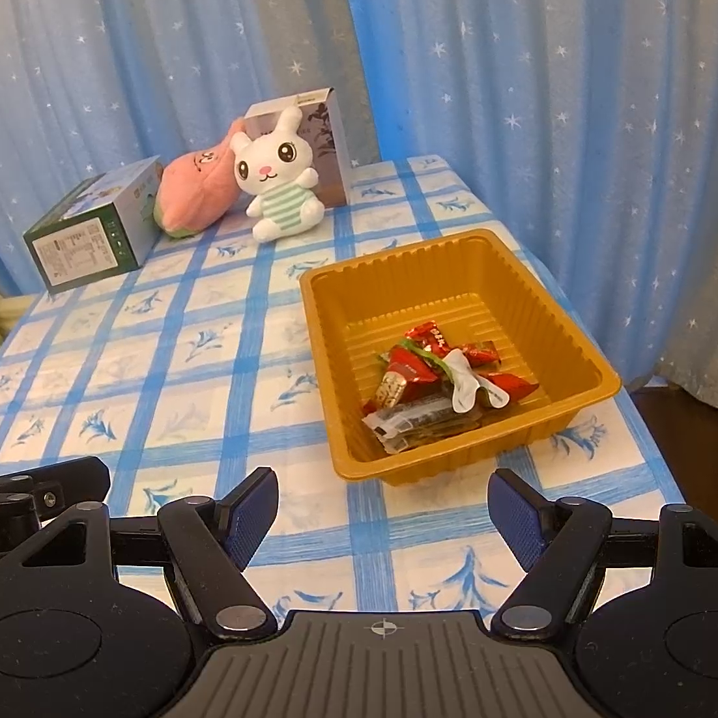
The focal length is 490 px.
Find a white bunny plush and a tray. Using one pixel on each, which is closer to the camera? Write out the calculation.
White bunny plush: pixel (273, 164), depth ~ 64.1 cm
Tray: pixel (466, 282), depth ~ 53.5 cm
Comparison: 53.5 < 64.1
Closer: tray
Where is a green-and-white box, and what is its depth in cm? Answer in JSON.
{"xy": [100, 232], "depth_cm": 67.5}
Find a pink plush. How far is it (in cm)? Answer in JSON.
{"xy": [197, 185], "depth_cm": 72.3}
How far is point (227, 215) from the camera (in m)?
0.829
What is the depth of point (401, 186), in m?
0.795
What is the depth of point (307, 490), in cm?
38.1
